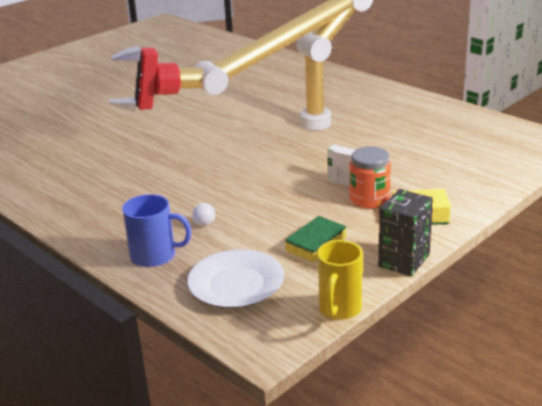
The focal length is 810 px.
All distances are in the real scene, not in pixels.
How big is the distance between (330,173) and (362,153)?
12.5 centimetres

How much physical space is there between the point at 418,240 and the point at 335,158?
0.34m

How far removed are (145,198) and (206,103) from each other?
63.8cm

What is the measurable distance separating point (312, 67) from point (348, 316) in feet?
2.34

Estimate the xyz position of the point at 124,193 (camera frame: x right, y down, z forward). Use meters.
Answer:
(-0.297, -0.020, 1.656)

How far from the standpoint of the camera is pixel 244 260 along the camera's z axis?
4.624 feet

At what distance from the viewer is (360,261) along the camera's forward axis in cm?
123.7

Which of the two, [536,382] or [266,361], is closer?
[266,361]

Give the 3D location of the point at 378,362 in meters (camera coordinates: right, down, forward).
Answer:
(0.316, 0.468, 2.382)

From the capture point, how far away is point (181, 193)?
1.64 m

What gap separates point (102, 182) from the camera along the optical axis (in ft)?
5.57

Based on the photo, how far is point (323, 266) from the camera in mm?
1237

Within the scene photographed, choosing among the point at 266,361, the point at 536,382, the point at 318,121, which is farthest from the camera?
the point at 536,382

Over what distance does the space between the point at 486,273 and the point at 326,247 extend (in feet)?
5.26

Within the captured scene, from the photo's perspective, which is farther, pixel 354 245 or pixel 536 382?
pixel 536 382

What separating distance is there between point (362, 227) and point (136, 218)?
41.6 cm

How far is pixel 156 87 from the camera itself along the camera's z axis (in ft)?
5.25

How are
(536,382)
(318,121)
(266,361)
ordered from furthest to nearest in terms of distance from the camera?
(536,382)
(318,121)
(266,361)

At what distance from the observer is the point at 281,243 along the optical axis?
1469 mm

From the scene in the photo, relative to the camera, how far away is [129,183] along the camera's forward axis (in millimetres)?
1689

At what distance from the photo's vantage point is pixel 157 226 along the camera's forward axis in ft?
4.56

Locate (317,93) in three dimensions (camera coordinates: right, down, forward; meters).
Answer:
(0.105, -0.248, 1.830)
